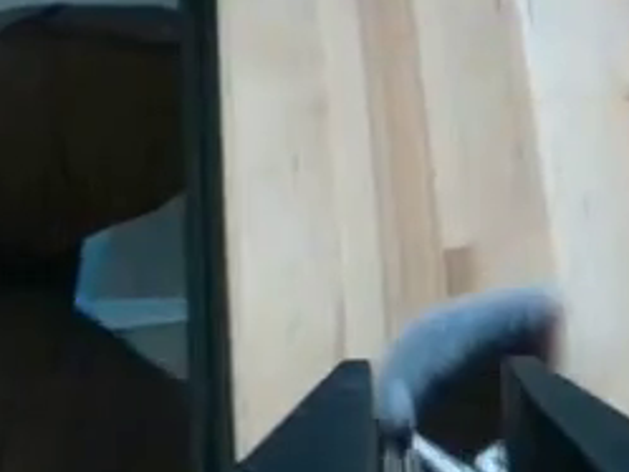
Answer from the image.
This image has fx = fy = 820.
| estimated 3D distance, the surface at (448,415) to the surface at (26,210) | 52.6 centimetres |
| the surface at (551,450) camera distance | 8.2 centimetres |
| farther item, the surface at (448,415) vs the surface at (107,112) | the surface at (107,112) |
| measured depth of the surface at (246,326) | 35.9 centimetres |
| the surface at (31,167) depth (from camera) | 64.8 centimetres |
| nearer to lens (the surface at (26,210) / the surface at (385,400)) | the surface at (385,400) |
